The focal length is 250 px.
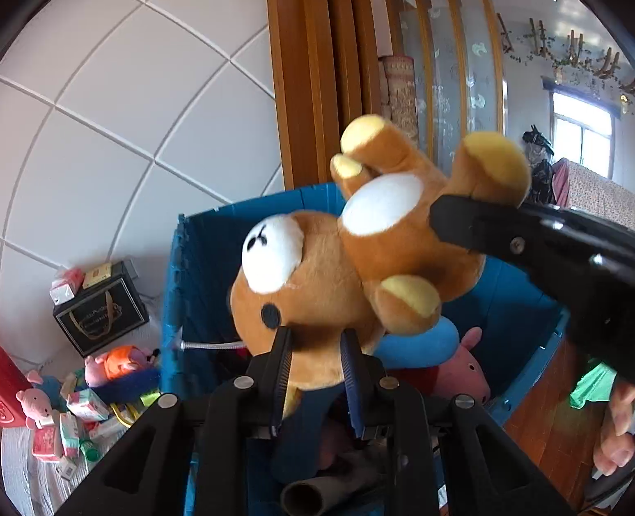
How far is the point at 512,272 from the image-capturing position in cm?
25.1

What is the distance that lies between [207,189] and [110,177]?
1.092ft

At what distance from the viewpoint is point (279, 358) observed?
93 millimetres

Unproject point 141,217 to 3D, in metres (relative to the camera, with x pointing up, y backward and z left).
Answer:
(0.129, -0.623, 0.533)

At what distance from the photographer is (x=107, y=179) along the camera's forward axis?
1.668ft

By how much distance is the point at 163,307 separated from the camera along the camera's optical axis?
0.672 metres

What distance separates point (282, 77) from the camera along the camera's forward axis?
658 millimetres

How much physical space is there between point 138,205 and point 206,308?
533 millimetres

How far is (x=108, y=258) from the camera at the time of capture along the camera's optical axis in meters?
0.575

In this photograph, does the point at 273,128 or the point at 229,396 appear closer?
the point at 229,396

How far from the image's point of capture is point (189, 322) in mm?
218

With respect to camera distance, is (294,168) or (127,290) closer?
(127,290)

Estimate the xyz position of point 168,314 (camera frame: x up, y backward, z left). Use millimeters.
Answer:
(-52, -206, 142)

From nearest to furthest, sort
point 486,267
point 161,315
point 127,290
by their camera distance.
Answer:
point 486,267
point 127,290
point 161,315

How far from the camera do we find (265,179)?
2.903ft

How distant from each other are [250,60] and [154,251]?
2.374ft

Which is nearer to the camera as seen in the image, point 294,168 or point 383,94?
point 294,168

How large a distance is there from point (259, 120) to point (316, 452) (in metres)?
0.917

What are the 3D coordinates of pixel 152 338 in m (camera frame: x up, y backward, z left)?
(-0.215, -0.555, 0.451)

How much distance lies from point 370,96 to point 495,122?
2.328 feet

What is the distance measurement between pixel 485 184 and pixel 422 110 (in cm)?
149.7

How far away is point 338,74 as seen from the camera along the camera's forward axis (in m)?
0.762

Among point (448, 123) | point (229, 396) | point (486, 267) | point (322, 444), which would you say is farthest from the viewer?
point (448, 123)
